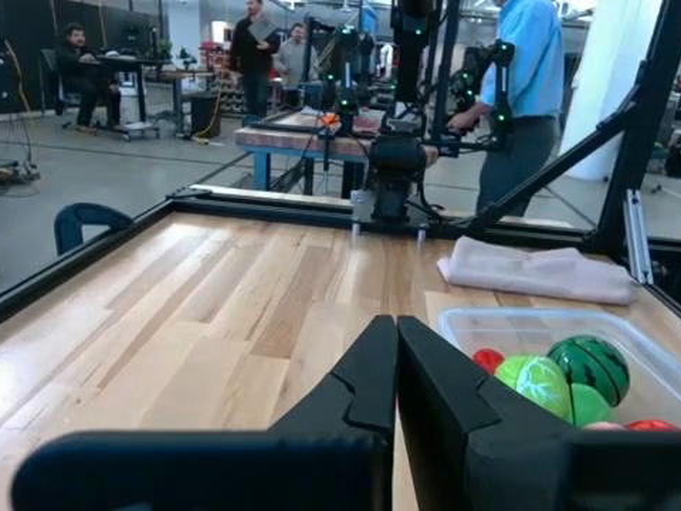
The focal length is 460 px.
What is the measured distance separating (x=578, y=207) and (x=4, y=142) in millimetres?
4764

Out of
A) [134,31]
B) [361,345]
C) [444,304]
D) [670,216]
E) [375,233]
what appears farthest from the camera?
[134,31]

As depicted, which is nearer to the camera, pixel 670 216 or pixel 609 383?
pixel 609 383

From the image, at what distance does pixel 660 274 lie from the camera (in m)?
0.74

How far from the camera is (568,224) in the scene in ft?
2.69

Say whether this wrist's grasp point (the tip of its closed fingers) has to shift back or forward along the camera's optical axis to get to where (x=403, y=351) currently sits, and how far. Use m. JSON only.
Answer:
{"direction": "back", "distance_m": 0.021}

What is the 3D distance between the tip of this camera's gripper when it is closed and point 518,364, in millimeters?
247

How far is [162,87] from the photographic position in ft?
17.26

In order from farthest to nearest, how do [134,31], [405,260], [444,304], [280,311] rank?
[134,31] → [405,260] → [444,304] → [280,311]

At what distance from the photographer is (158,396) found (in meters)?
0.35

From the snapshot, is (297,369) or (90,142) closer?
(297,369)

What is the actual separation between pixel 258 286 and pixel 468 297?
0.843 ft

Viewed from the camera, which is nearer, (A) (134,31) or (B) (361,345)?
(B) (361,345)

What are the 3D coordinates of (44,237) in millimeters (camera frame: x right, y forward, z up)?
(-1674, 2664, 100)

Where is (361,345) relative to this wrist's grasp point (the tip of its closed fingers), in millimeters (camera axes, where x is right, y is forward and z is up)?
(-11, -21, 3)

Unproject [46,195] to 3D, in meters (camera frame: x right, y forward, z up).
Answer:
(-2.078, 3.324, 0.425)

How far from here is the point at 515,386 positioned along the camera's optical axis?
308 millimetres

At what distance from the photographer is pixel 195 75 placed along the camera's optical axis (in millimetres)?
4715

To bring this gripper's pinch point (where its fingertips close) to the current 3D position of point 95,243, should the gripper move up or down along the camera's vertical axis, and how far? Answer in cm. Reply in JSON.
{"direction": "up", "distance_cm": 3.5}

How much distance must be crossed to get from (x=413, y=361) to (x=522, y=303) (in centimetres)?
52.5

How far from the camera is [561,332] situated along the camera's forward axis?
491 millimetres

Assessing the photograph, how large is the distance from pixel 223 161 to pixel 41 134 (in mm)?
2174

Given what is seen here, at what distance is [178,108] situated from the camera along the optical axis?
482.2cm

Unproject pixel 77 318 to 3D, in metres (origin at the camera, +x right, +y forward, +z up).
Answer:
(-0.250, 0.446, -0.060)

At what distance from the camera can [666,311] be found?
0.56m

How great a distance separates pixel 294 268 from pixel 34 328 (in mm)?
281

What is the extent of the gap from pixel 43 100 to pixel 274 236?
4632mm
